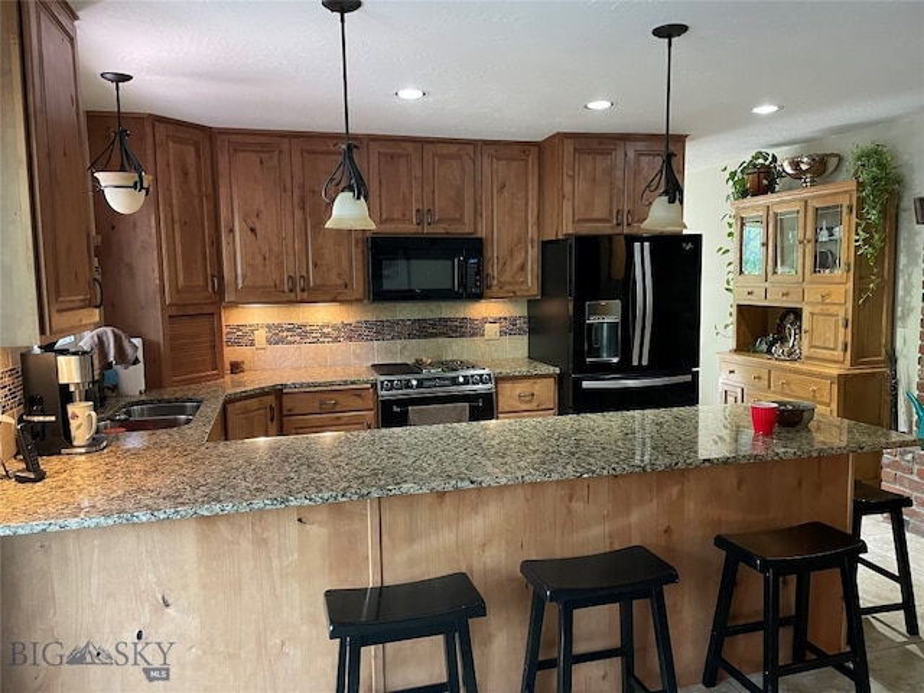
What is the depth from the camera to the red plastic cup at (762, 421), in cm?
239.3
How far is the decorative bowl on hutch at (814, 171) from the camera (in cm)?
449.6
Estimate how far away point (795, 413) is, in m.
2.49
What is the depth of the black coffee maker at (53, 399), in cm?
235.9
